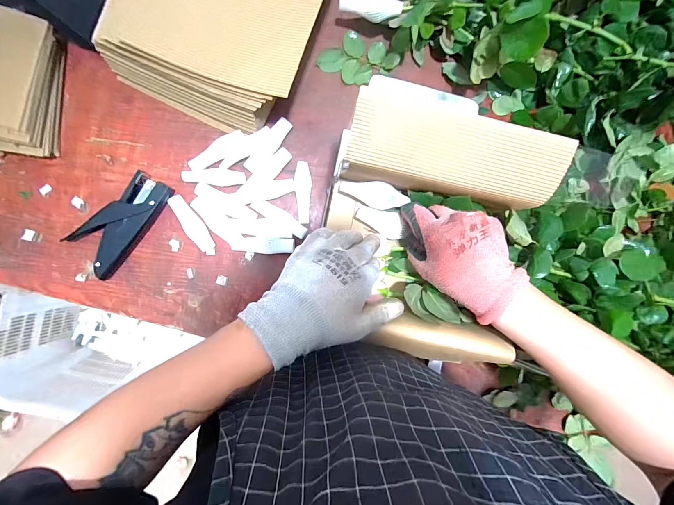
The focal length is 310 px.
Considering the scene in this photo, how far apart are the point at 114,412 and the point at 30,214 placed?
37.4 cm

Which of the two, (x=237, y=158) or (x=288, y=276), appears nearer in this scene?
(x=288, y=276)

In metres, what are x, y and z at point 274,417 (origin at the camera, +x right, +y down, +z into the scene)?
(-0.045, 0.120, 0.222)

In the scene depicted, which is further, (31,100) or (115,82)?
(115,82)

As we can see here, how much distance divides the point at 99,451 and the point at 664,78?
33.51 inches

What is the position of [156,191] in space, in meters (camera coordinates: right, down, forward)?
(-0.251, -0.085, 0.423)

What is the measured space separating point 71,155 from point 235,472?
19.18 inches

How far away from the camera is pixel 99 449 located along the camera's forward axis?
0.703 feet

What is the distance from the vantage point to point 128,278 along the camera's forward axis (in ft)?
1.450

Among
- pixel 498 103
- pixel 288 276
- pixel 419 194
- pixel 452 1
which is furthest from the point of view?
pixel 498 103

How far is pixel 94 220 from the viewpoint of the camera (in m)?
0.419

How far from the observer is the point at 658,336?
399 mm

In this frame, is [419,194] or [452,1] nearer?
[419,194]

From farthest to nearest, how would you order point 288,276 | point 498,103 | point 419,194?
1. point 498,103
2. point 419,194
3. point 288,276

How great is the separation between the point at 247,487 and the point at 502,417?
0.213 meters

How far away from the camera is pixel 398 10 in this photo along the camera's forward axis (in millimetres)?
421

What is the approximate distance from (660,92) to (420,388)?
62.9cm

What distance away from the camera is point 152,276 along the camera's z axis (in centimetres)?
44.2

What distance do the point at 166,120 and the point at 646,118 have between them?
0.756 m

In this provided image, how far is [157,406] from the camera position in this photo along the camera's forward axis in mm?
224

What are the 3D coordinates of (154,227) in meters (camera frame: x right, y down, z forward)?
(-0.261, -0.036, 0.437)

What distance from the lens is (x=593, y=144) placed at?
0.502 metres

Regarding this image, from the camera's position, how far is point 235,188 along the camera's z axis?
0.445 meters
